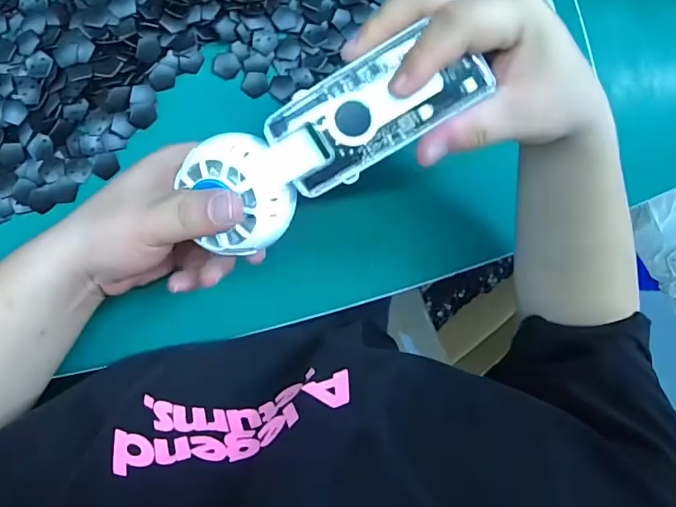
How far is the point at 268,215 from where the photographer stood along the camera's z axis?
0.247 metres

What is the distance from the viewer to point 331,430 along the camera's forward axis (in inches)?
9.53

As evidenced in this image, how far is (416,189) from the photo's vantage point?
0.416 metres

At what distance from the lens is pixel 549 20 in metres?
0.201

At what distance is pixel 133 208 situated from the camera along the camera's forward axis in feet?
0.788

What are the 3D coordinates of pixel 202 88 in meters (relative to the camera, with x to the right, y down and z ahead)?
(-0.091, -0.115, 0.329)

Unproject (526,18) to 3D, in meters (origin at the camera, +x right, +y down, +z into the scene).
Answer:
(0.089, -0.100, 0.196)

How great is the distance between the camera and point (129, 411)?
24.5cm

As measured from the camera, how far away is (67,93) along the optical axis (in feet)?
0.914

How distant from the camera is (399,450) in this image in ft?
0.745

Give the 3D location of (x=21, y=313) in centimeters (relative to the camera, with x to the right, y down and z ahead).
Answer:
(-17.5, 3.7, 24.3)

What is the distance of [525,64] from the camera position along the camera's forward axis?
209mm
